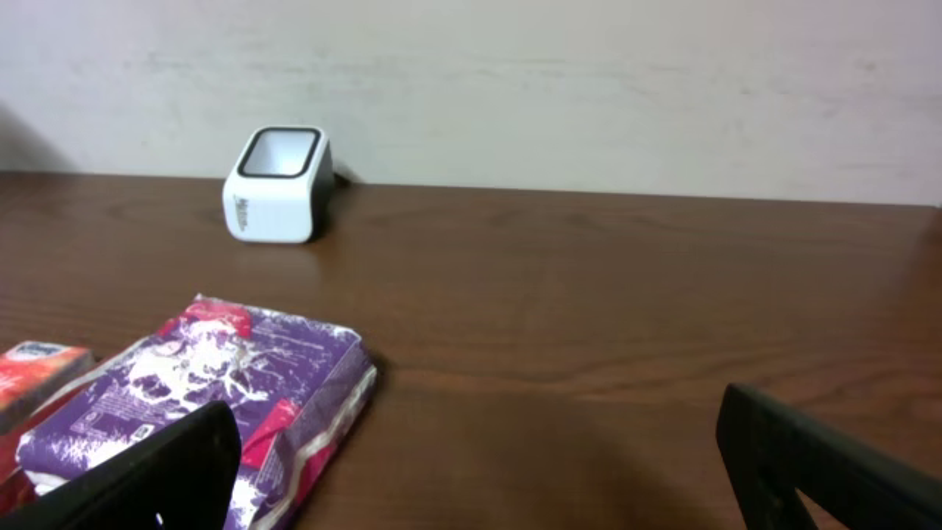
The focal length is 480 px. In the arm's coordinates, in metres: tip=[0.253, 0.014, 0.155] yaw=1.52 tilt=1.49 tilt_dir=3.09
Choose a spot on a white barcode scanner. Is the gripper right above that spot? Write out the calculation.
White barcode scanner: pixel (280, 183)
Spot straight below the gripper: below the image
Error right in the image: about -0.183 m
Error up in the image: about 0.372 m
Image right, in the arm's axes = (cos(yaw), sin(yaw)) = (cos(1.52), sin(1.52)) = (0.051, 0.999)
Image up, in the arm's axes = (-sin(yaw), cos(yaw)) = (-0.999, 0.051)
Move = error right * image right + error up * image up = -0.183 * (0.051, 0.999) + 0.372 * (-0.999, 0.051) = (-0.381, -0.164) m
Goal = tip + move = (0.253, 0.014) + (-0.381, -0.164) = (-0.128, -0.150) m
Length of the move = sqrt((-0.381)^2 + (-0.164)^2) = 0.415 m
Lined up (within 0.02 m)? 0.415 >= 0.02, so no
